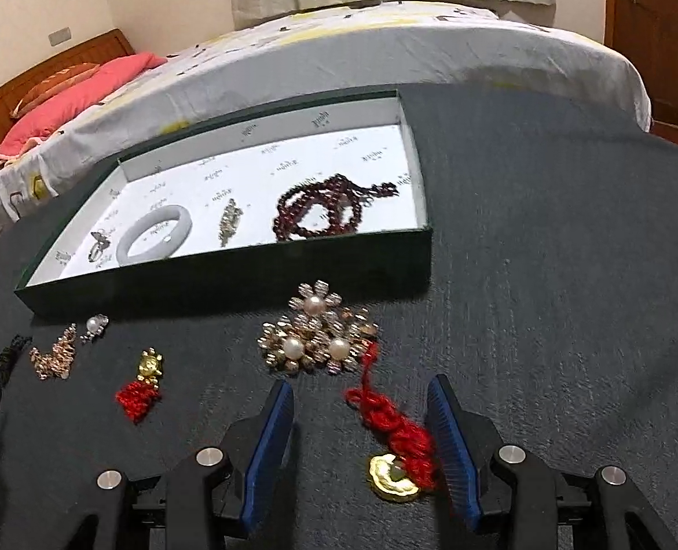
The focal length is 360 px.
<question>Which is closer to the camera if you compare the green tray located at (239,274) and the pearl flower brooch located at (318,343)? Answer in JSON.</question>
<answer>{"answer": "pearl flower brooch"}</answer>
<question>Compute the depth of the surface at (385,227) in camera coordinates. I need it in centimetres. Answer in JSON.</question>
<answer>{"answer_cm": 20.7}</answer>
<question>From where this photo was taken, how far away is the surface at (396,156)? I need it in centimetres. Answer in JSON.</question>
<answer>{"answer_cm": 26.7}</answer>
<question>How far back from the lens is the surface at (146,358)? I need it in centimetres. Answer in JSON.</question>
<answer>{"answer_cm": 16.8}</answer>
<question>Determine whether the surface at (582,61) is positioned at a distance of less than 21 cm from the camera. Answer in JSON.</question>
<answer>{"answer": false}</answer>
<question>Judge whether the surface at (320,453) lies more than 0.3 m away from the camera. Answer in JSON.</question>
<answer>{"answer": false}</answer>
